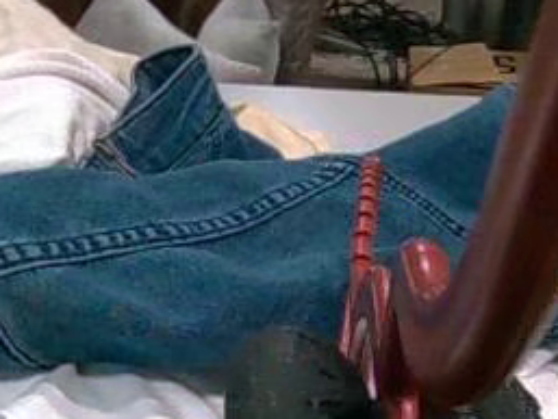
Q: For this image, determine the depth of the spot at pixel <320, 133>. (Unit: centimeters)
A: about 68.0 centimeters
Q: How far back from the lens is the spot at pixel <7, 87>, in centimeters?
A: about 40.5 centimeters
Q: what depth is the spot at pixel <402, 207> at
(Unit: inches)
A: about 14.4 inches
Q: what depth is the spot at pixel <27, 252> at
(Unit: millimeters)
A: about 276 millimeters
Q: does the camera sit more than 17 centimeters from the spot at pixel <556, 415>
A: yes
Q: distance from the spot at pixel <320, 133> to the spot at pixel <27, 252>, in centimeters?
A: about 42.4 centimeters
